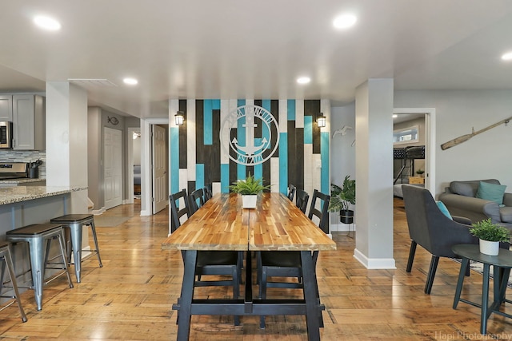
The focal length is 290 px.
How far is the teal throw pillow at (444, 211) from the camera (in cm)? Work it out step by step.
Edge pixels: (438, 200), (450, 219)
Real size ≈ 21.6 cm
Apparent size = √((450 − 438)² + (219 − 200)²) = 22 px
Depth = focal length × real size ÷ apparent size = 290 × 21.6 ÷ 22 = 284.7 cm
